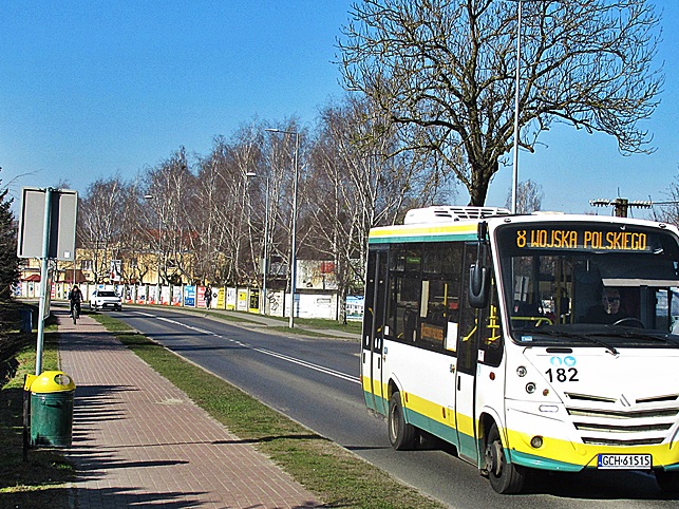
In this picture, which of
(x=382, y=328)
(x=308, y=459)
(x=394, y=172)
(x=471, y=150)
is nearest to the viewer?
(x=308, y=459)

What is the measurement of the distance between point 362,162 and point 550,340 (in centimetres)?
5030

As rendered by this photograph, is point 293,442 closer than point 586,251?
No

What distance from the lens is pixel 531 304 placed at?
1082 cm

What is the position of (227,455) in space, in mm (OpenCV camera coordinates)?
(-1253, 2259, 12687)

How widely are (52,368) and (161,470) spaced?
14.2 meters

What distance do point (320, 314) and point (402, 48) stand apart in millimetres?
45748

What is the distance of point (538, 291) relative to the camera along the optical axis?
1086cm

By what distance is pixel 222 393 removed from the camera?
20.7 meters

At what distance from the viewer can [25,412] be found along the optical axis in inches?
459

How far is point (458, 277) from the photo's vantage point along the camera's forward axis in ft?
39.5

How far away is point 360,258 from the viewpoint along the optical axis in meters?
62.6

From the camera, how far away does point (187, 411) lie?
17.5 metres

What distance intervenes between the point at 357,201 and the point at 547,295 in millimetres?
52398

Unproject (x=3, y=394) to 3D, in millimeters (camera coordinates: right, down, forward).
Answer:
(-5846, 2441, 19857)

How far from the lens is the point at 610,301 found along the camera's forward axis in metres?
10.9

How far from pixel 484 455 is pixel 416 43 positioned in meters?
24.3

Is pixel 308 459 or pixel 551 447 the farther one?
pixel 308 459

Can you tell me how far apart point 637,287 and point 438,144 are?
24.5 m

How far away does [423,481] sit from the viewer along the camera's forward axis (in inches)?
468

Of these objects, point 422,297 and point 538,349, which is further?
point 422,297

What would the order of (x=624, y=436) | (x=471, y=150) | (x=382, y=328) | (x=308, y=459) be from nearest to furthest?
(x=624, y=436) < (x=308, y=459) < (x=382, y=328) < (x=471, y=150)

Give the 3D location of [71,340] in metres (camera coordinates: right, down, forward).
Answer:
(-9.08, 2.92, 38.55)
